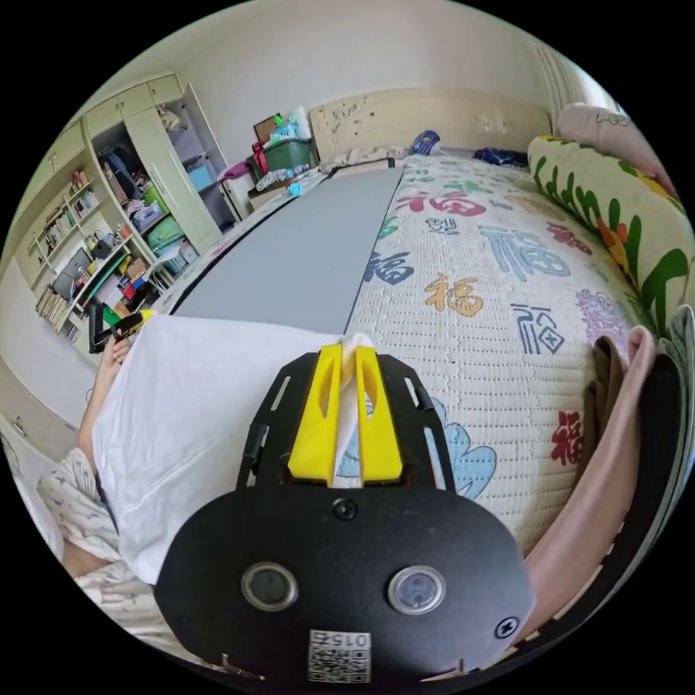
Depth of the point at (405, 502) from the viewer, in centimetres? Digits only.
4.6
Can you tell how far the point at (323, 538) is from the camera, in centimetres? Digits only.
3.8
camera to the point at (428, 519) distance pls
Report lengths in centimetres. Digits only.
4.1
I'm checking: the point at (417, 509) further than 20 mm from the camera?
yes
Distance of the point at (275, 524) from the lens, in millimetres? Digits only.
40
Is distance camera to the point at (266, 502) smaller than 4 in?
yes
